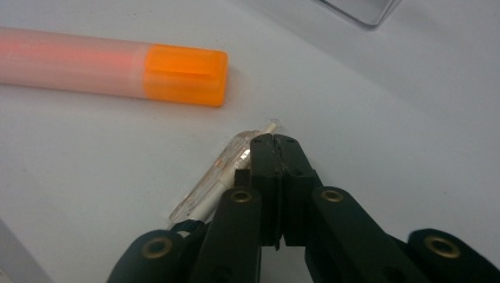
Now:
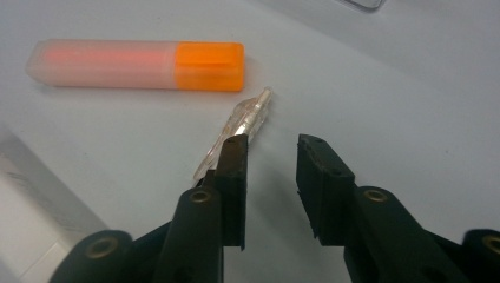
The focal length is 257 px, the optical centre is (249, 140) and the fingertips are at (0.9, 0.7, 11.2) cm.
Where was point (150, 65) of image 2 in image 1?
[115, 68]
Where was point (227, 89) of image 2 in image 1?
[205, 103]
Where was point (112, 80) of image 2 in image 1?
[68, 83]
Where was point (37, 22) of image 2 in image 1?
out of view
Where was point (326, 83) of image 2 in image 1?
[317, 104]
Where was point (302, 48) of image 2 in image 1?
[294, 63]
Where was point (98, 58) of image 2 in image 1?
[52, 55]
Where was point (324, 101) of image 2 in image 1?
[315, 125]
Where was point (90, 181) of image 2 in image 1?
[28, 206]
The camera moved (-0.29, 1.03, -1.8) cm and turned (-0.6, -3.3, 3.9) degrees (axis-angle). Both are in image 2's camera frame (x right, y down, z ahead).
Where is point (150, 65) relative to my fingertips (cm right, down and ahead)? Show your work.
In image 1: (115, 68)
Lens distortion: small
Without the rotation = (115, 68) rotated by (0.6, 3.3, -3.9) degrees = (128, 76)
Disparity in x = 128 - 150 = -22 px
Pixels from centre = 128 - 249 = -121 px
Depth = (focal length × move right - pixels from centre × move ahead) / disparity = (257 × (-0.29) - (-121) × (-1.8)) / (-22) = (-74.53 - 217.8) / (-22) = -292.33 / (-22) = 13.3 cm
Right of the camera = (x - centre x) × depth / focal length = (150 - 249) × 13.3 / 257 = -5.1 cm
Down from the camera = (y - centre y) × depth / focal length = (65 - 140) × 13.3 / 257 = -3.9 cm
From the fingertips = (right, down, depth) - fingertips = (-5.1, -3.9, 13.3) - (0.9, 0.7, 11.2) = (-6.0, -4.6, 2.1) cm
Between the fingers? no
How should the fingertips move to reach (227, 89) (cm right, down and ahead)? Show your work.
In image 1: (205, 103)
Lens distortion: small
Without the rotation = (205, 103) rotated by (0.6, 3.3, -3.9) degrees = (218, 103)
Disparity in y = 103 - 89 = 14 px
Pixels from centre = 103 - 140 = -37 px
Depth = (focal length × move down - pixels from centre × move ahead) / disparity = (257 × 1.03 - (-37) × (-1.8)) / 14 = (264.71 - 66.6) / 14 = 198.11 / 14 = 14.2 cm
Right of the camera = (x - centre x) × depth / focal length = (227 - 249) × 14.2 / 257 = -1.2 cm
Down from the camera = (y - centre y) × depth / focal length = (89 - 140) × 14.2 / 257 = -2.8 cm
From the fingertips = (right, down, depth) - fingertips = (-1.2, -2.8, 14.2) - (0.9, 0.7, 11.2) = (-2.1, -3.5, 3.0) cm
Between the fingers? no
